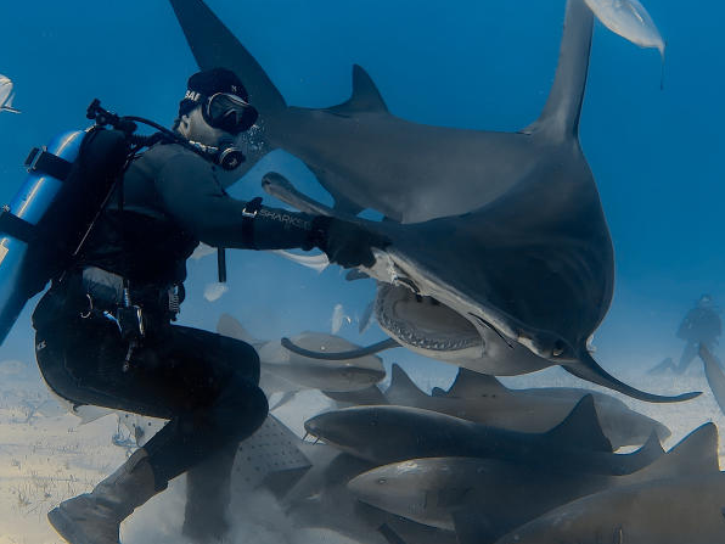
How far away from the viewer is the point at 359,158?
4.71 m

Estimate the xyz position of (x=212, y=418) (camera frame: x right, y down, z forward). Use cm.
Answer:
(-80, 78, 346)

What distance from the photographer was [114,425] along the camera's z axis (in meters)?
9.03

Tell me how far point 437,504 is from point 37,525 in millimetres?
2646

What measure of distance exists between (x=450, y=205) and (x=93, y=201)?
2.03 metres

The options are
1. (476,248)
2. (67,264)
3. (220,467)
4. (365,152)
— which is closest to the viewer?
(476,248)

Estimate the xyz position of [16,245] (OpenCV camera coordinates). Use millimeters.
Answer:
(-1583, -121, 3000)

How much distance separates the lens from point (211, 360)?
3494mm

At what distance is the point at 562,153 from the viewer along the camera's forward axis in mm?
4073

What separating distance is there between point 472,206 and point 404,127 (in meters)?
1.19

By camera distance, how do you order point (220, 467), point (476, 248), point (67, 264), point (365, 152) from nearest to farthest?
1. point (476, 248)
2. point (67, 264)
3. point (220, 467)
4. point (365, 152)

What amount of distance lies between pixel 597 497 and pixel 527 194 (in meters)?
1.59

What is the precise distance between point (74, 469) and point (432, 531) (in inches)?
153

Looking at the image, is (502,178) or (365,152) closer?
(502,178)

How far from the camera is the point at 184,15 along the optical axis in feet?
17.8

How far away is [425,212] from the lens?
4109 mm

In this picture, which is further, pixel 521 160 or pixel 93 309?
pixel 521 160

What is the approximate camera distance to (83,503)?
10.8ft

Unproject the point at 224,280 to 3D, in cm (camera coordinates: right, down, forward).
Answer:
(-63, 4, 298)

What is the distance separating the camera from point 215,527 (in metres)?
3.75

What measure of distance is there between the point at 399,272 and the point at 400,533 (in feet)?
6.99

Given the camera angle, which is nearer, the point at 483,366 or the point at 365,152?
the point at 483,366

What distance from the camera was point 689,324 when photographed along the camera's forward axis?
57.2 ft
